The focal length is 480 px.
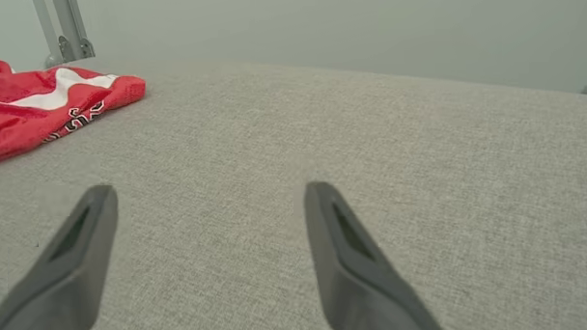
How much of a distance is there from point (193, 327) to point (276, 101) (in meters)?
0.217

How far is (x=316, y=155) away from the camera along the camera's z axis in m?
0.305

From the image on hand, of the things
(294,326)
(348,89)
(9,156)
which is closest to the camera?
(294,326)

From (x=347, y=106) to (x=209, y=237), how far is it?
16.8cm

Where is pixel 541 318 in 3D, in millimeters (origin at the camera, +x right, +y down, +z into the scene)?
(93, 59, 202)

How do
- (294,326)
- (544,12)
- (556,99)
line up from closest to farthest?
(294,326), (556,99), (544,12)

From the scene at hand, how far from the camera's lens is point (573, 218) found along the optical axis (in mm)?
250

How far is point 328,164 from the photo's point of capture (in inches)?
11.69

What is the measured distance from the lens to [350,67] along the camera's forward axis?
807 mm

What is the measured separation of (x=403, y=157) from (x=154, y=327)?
0.569ft

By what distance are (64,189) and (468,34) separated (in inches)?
23.55

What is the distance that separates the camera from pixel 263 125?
1.130 ft

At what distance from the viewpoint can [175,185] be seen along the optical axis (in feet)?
0.944

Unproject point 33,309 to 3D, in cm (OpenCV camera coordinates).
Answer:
(-4.0, 2.3, 6.9)

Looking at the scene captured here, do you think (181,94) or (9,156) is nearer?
(9,156)

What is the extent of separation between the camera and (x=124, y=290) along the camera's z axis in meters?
0.221

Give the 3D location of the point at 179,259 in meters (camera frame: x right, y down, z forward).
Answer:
(-0.057, 0.048, 0.236)

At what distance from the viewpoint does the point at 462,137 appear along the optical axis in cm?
31.9

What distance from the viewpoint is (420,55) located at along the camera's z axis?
75.1cm

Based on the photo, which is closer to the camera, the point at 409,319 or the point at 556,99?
the point at 409,319

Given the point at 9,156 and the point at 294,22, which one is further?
the point at 294,22

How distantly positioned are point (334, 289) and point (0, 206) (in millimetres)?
277

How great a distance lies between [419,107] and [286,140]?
0.102m
